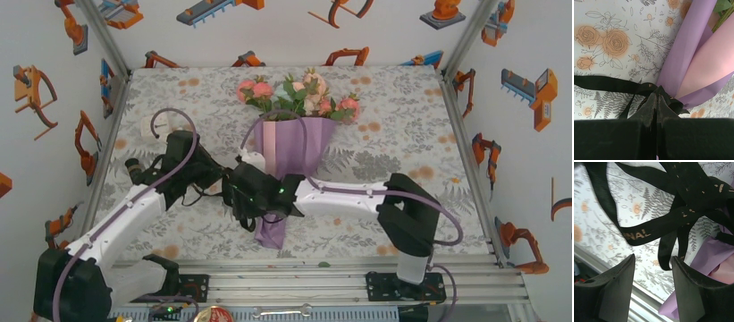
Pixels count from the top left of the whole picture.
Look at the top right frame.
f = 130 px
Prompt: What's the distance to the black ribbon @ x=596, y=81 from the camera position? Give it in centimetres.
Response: The camera is 21.1 cm from the black ribbon @ x=596, y=81.

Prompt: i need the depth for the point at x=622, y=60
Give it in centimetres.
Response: Around 22.7 cm.

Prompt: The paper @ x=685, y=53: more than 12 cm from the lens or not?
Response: Yes

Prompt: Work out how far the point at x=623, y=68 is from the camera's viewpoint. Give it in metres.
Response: Roughly 0.233 m.

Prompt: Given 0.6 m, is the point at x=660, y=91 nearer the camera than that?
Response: Yes

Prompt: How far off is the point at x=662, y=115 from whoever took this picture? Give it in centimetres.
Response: The camera is 8.3 cm from the point at x=662, y=115.

